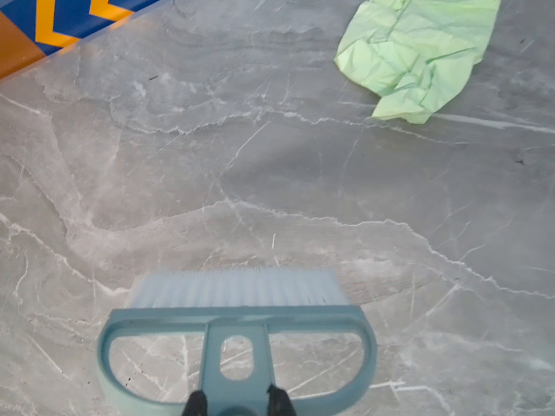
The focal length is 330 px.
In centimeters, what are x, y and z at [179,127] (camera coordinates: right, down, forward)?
(-10.0, -7.5, 32.5)

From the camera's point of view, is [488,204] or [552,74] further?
[552,74]

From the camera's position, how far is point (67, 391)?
10.41 inches

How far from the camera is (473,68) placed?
290 millimetres

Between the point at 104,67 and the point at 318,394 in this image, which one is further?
the point at 104,67

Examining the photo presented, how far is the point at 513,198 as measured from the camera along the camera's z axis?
0.839 ft

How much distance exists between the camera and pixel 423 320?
24.1cm

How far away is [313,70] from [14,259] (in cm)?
34.8

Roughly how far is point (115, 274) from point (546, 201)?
338 millimetres

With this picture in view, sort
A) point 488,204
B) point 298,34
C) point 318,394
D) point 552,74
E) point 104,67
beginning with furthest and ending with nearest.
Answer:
point 104,67 > point 298,34 > point 552,74 > point 488,204 > point 318,394

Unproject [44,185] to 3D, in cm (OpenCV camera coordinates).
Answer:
(-25.5, -2.3, 33.5)

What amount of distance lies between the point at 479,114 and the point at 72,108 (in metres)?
0.40

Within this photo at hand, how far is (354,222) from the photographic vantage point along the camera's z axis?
10.58 inches

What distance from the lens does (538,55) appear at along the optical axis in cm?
28.4

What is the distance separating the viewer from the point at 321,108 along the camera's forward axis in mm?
304

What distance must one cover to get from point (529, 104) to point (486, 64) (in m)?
0.04

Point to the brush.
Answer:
(237, 287)

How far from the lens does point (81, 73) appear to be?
375 mm
